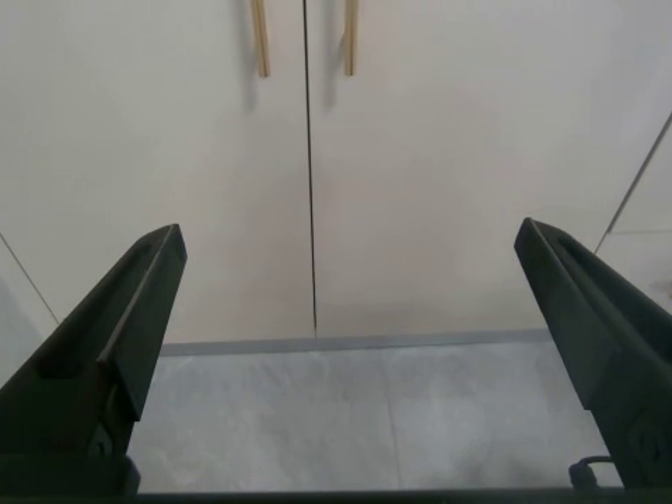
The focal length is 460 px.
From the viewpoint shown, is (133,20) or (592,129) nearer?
(133,20)

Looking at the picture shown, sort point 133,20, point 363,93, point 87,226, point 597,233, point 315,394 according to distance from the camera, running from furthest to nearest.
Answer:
1. point 315,394
2. point 597,233
3. point 87,226
4. point 363,93
5. point 133,20

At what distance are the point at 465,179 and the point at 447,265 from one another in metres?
0.142

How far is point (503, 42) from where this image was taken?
43.7 centimetres

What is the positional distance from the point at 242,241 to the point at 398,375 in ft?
1.280

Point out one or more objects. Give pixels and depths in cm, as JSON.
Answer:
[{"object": "cabinet doors", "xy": [153, 154], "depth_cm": 48.0}]

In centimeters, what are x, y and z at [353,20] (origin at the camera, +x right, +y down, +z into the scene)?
(1.4, -19.7, 38.7)

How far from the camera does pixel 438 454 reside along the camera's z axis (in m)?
0.697

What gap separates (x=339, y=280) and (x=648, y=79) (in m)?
0.422

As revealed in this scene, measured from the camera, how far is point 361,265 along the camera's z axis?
2.047ft

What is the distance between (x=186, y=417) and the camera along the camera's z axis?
0.722 metres

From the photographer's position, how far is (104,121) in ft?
1.474

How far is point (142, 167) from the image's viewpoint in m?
0.489

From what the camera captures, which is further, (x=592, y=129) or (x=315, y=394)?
(x=315, y=394)

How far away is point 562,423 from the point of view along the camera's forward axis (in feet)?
2.467

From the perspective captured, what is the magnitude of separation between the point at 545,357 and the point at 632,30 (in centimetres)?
57.2

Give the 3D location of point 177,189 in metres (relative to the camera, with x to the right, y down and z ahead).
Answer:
(-0.183, -0.071, 0.513)

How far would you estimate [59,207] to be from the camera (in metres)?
0.512
